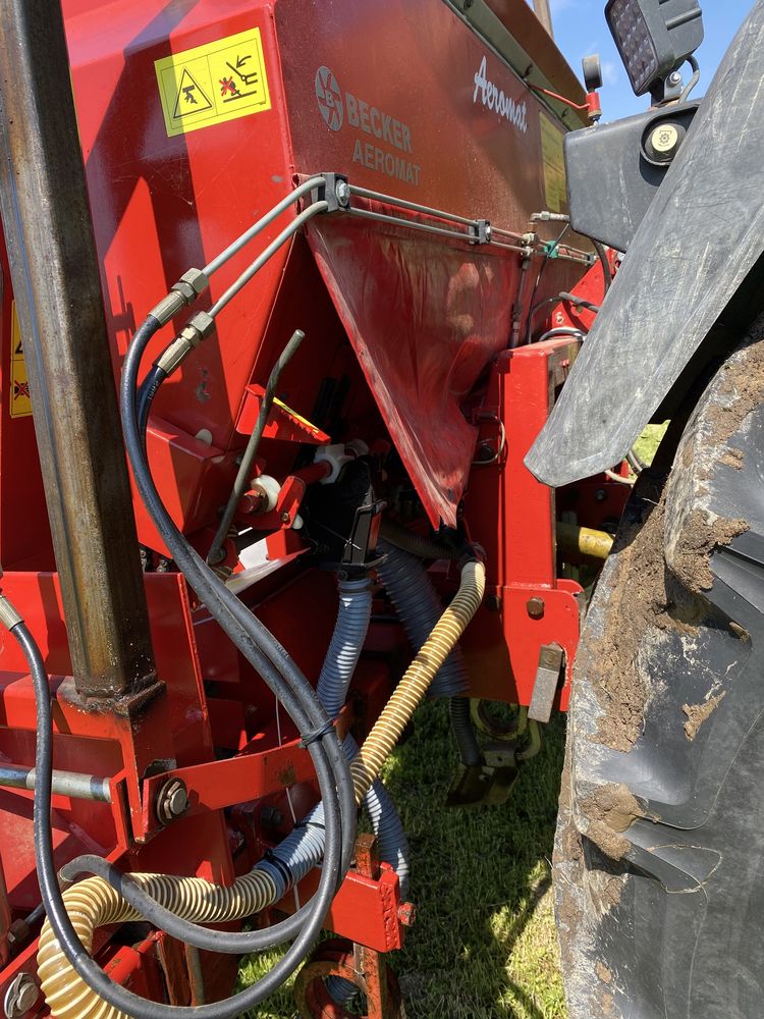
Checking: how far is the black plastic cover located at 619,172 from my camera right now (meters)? It's roughly 1.344m from the lens.
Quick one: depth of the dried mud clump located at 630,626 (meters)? Looks like 1.219m.
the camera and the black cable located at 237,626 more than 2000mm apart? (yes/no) No
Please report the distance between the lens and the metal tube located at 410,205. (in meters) Depth: 1.525m.
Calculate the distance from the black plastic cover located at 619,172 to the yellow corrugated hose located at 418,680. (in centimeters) 73.4cm or so.
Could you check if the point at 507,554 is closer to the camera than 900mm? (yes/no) No
